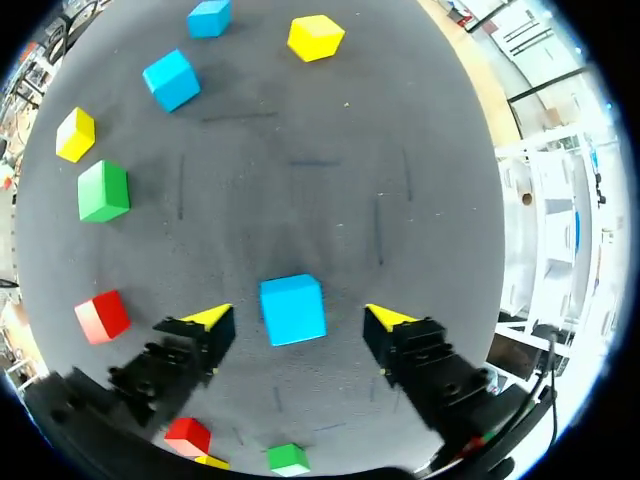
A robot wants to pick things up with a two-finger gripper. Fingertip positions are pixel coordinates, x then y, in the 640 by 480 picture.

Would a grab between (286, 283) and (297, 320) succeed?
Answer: No

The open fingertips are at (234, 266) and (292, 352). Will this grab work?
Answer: Yes

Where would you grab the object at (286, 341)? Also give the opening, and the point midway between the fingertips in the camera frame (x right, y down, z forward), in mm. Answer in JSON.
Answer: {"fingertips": [[246, 308], [333, 294]], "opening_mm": 52, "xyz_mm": [-10, 41, 119]}

